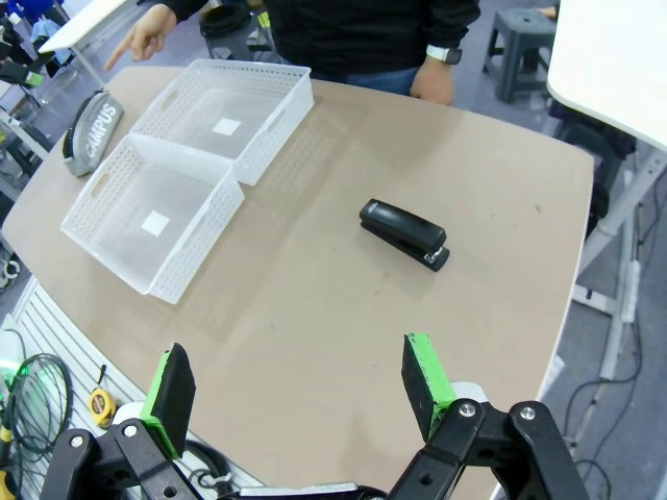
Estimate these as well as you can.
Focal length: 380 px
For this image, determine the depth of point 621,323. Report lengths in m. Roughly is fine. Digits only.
1.13
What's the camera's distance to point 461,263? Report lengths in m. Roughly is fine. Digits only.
0.45
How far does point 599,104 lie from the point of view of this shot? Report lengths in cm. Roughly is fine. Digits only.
51
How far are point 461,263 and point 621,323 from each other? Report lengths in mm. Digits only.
1183
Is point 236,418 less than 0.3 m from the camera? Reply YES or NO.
NO.
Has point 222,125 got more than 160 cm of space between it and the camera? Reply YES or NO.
NO.
